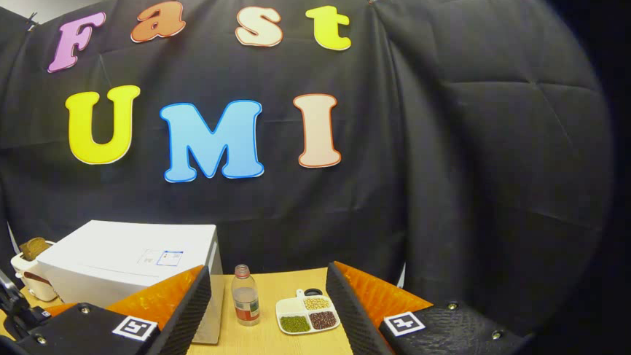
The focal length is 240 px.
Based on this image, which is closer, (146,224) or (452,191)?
(146,224)

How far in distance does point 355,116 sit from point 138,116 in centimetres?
81.4

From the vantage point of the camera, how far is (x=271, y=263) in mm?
841

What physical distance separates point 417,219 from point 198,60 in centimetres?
104.4

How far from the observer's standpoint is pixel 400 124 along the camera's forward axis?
2.947 ft

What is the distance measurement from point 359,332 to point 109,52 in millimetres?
1077

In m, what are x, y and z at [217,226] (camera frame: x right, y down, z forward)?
(-0.338, 0.200, 0.755)

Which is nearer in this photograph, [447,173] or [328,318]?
[328,318]

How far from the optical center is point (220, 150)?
73.0cm

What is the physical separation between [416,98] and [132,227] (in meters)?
1.083

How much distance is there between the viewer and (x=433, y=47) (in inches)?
27.25

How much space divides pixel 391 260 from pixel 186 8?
153.9cm

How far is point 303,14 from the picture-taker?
0.777m

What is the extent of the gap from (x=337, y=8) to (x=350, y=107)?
57.4 cm

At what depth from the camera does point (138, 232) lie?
467mm

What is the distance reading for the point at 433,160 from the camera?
78.7 centimetres

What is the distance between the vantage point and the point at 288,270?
864 mm

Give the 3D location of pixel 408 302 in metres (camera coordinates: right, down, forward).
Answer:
(0.050, 0.069, 0.095)

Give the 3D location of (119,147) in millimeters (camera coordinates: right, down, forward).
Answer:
(-655, -115, 583)

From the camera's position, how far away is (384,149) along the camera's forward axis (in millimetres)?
933

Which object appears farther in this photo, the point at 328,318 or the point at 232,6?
the point at 232,6
